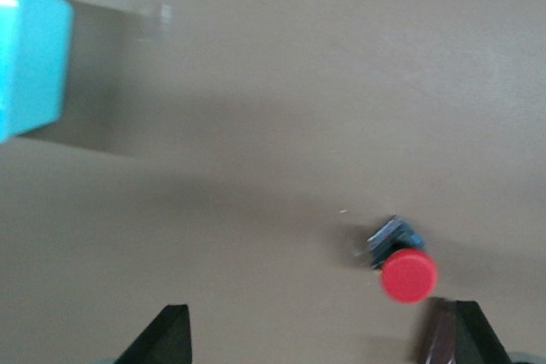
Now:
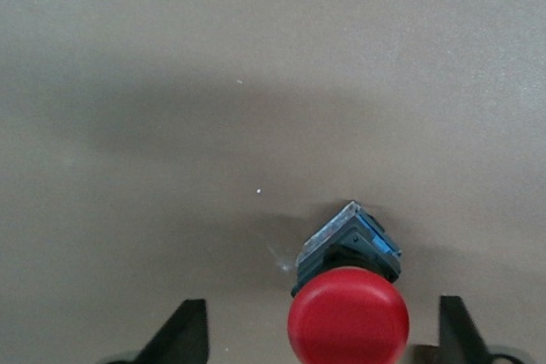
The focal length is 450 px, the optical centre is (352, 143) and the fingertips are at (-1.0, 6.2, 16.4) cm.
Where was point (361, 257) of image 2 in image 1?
[407, 245]
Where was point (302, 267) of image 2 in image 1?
[374, 252]
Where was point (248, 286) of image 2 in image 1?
[337, 265]
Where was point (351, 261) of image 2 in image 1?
[405, 247]
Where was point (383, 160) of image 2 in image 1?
[412, 192]
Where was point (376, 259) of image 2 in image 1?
[414, 246]
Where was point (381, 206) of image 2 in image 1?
[411, 217]
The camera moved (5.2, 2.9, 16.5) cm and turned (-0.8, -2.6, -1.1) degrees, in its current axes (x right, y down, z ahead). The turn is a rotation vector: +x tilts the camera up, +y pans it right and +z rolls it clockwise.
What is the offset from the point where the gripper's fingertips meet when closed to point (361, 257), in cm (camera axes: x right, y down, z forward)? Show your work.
In image 1: (407, 245)
Lens distortion: small
With the camera's turn undone = (407, 245) rotated by (0.8, 2.6, 1.1) degrees = (426, 240)
Parallax in x = 426 − 361 = 65 px
Pixels from centre = 426 − 352 = 74 px
Depth = (focal length × move right − pixels from centre × move ahead) ÷ parallax = (450 × 5.2 − 74 × 16.5) ÷ 65 = (2340 − 1221) ÷ 65 = 1119 ÷ 65 = 17.2 cm
Right of the camera = (x − centre x) × depth ÷ focal length = (361 − 352) × 17.2 ÷ 450 = 0.3 cm
Down from the camera = (y − centre y) × depth ÷ focal length = (257 − 143) × 17.2 ÷ 450 = 4.4 cm
From the fingertips = (right, down, depth) − fingertips = (0.3, 4.4, 17.2) − (-1.0, 6.2, 16.4) = (1.3, -1.8, 0.8) cm
Between the fingers? maybe
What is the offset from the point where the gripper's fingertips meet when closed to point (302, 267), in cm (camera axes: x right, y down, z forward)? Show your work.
In image 1: (374, 252)
Lens distortion: small
With the camera's turn undone = (374, 252) rotated by (0.8, 2.6, 1.1) degrees = (392, 246)
Parallax in x = 392 − 302 = 90 px
Pixels from centre = 392 − 352 = 40 px
Depth = (focal length × move right − pixels from centre × move ahead) ÷ parallax = (450 × 5.2 − 40 × 16.5) ÷ 90 = (2340 − 660) ÷ 90 = 1680 ÷ 90 = 18.7 cm
Right of the camera = (x − centre x) × depth ÷ focal length = (302 − 352) × 18.7 ÷ 450 = -2.1 cm
Down from the camera = (y − centre y) × depth ÷ focal length = (267 − 143) × 18.7 ÷ 450 = 5.2 cm
From the fingertips = (right, down, depth) − fingertips = (-2.1, 5.2, 18.7) − (-1.0, 6.2, 16.4) = (-1.1, -1.0, 2.3) cm
Between the fingers? no
